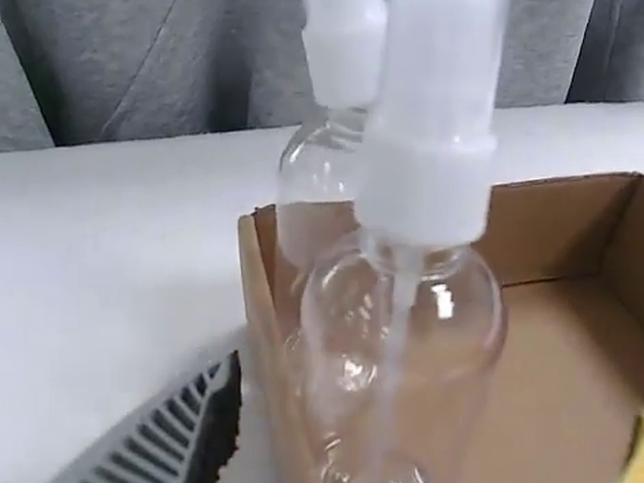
**Question:** So is point (258, 121) further from the camera than 90 centimeters, would you say?
A: Yes B: No
**Answer:** B

**Question:** Distance from point (626, 203) to point (258, 121)?
A: 26.7 centimeters B: 41.6 centimeters
**Answer:** A

**Question:** Find out if point (64, 400) is farther than 11 centimeters from the camera
A: No B: Yes
**Answer:** B

**Question:** Quick one: depth of point (626, 203)?
A: 10.4 centimeters B: 17.4 centimeters C: 29.1 centimeters
**Answer:** C

**Question:** Find the real distance, not the image one, between point (189, 263) and point (116, 98).
A: 4.7 centimeters B: 2.3 centimeters C: 9.3 centimeters D: 18.4 centimeters
**Answer:** D

**Question:** How far does the camera sit from point (116, 98)?
A: 70.7 centimeters B: 44.4 centimeters
**Answer:** B

**Question:** what depth is point (251, 457) at
A: 23.8 centimeters B: 46.4 centimeters
**Answer:** A

